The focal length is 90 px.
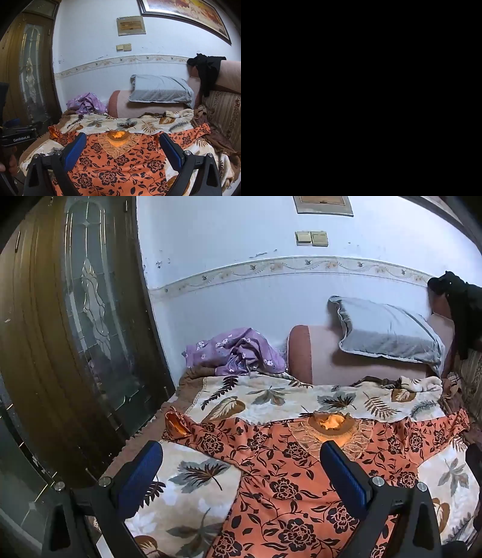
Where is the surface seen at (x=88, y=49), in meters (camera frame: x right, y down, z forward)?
(-0.421, -0.691, 0.935)

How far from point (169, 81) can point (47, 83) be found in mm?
1447

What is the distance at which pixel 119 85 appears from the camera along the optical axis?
3.391 ft

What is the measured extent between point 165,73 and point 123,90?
0.52m

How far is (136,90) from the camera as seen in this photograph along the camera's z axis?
2.320 ft

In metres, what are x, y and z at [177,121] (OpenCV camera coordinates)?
(0.440, 0.119, 0.638)

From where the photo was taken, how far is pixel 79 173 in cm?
29.3

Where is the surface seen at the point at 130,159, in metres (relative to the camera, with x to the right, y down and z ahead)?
(0.041, 0.247, 0.380)

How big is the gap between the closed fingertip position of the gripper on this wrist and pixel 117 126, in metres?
0.57

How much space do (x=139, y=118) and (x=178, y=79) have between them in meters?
0.58

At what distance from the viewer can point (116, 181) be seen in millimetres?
269

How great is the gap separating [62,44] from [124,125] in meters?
1.40

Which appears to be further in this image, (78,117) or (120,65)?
(120,65)

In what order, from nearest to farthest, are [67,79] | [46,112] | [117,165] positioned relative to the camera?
[117,165], [46,112], [67,79]

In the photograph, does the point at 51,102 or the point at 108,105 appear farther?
the point at 51,102

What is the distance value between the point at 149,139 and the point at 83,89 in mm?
984

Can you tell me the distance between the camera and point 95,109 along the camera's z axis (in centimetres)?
81.6

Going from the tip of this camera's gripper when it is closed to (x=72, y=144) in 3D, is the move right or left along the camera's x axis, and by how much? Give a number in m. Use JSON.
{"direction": "left", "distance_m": 0.055}

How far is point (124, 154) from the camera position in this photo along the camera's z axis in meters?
0.41

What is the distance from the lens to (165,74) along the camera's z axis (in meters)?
0.93

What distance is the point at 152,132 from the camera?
1.853ft

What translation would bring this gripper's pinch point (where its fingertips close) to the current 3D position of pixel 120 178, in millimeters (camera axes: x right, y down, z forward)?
(-7, 244, 148)

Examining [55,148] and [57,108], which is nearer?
[55,148]

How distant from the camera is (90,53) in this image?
0.95 m

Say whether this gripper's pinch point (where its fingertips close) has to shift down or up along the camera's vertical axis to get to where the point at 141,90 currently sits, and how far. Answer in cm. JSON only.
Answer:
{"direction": "up", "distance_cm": 15.3}

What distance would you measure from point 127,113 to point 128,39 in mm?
815

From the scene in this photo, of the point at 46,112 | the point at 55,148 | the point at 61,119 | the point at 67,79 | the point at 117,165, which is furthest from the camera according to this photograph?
the point at 67,79
